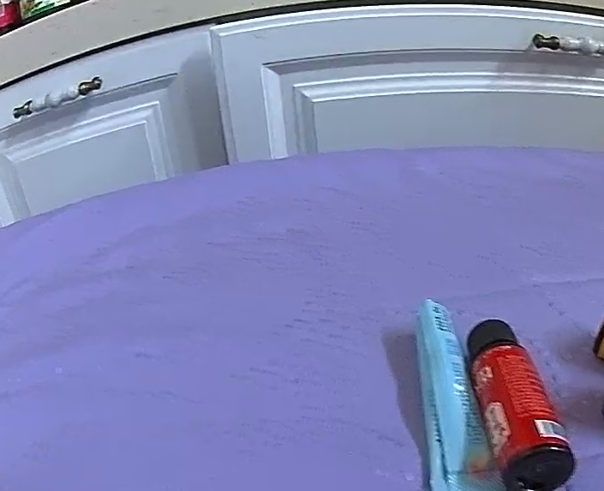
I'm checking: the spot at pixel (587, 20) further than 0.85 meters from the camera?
No.
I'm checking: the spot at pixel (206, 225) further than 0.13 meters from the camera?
Yes.
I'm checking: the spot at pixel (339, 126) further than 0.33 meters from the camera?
Yes.
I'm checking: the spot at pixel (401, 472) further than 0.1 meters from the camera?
Yes.
